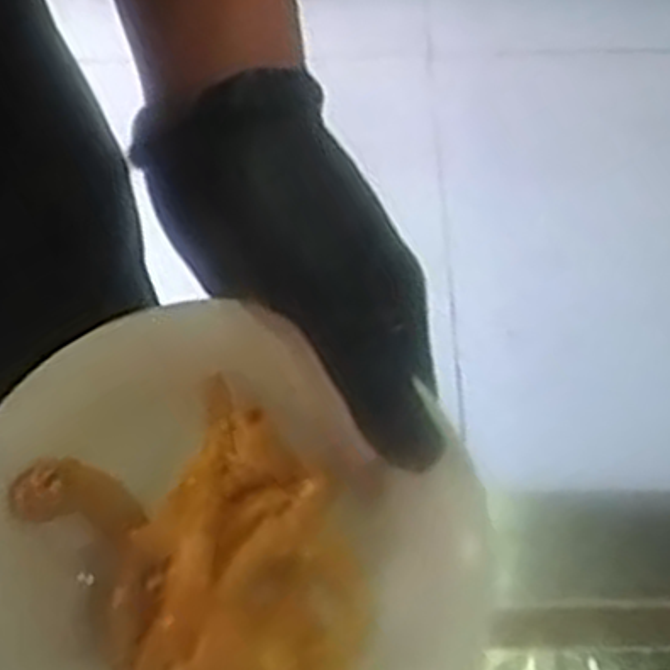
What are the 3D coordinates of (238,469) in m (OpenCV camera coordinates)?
(-0.032, 0.044, 0.419)

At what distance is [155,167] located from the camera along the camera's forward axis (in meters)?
0.43

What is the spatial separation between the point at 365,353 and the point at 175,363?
63mm

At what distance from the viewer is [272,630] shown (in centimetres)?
40.7

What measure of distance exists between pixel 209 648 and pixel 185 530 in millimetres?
37

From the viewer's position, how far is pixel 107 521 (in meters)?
0.43

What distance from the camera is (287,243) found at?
415mm

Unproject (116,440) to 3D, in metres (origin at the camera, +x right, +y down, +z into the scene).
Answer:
(-0.074, 0.035, 0.429)

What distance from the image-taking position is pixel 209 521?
40.8 cm

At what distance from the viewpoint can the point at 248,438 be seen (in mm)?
421

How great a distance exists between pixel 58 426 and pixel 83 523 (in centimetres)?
3.4

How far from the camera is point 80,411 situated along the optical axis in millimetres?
418

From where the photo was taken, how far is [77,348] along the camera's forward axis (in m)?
0.41

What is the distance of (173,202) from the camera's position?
43.3cm

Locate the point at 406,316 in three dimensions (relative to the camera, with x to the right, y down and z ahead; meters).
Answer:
(0.023, -0.006, 0.412)

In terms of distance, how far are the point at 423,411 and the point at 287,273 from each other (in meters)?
0.06

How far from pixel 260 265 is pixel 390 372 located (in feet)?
0.18

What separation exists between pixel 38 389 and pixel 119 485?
0.04 m
